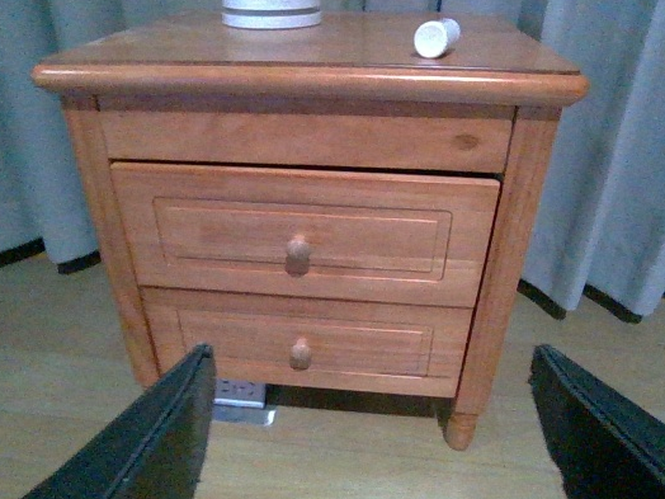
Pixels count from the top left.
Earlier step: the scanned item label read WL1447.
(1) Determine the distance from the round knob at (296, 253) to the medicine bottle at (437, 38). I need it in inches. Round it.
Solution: 10
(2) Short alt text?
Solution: Wooden nightstand before blue-grey curtains
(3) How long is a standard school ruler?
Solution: A standard school ruler is about 30 centimetres (12 inches) long.
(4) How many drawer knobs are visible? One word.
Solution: Two
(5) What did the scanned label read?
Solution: WL1447
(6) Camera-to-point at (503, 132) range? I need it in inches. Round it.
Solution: 18
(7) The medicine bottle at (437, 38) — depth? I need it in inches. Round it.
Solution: 17
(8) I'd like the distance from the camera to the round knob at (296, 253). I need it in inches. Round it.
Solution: 21
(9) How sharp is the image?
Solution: Somewhat soft and grainy
